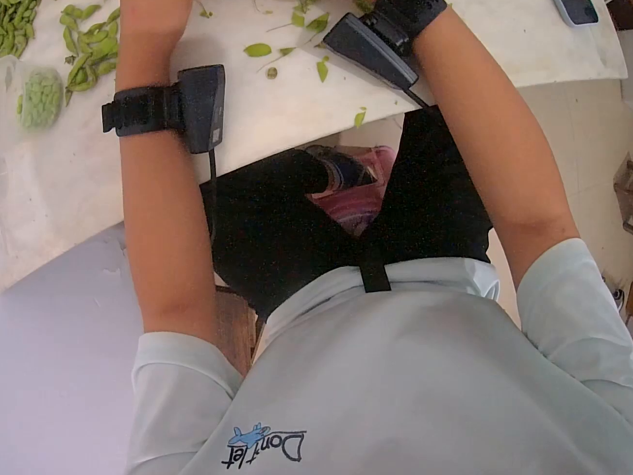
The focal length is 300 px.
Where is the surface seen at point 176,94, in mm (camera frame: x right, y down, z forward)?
(-102, -109, 187)

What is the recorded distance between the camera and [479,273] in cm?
37.1

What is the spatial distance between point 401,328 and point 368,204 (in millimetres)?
325

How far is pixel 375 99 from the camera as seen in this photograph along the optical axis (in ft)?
0.736

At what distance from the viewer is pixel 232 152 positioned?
248 millimetres

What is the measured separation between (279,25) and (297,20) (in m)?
0.015

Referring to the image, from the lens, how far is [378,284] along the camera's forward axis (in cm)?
35.7

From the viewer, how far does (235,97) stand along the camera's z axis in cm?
22.7

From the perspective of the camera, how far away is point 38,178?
0.851 feet

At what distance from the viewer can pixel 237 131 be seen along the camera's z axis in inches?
9.43

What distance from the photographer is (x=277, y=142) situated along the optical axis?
0.801 ft

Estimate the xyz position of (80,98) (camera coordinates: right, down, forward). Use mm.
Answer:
(-250, -155, 221)

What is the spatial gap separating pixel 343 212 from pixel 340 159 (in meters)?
0.242

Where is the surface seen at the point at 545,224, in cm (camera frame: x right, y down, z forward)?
(19.2, -1.2, 19.5)

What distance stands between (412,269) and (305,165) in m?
0.412

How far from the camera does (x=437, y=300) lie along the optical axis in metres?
0.314
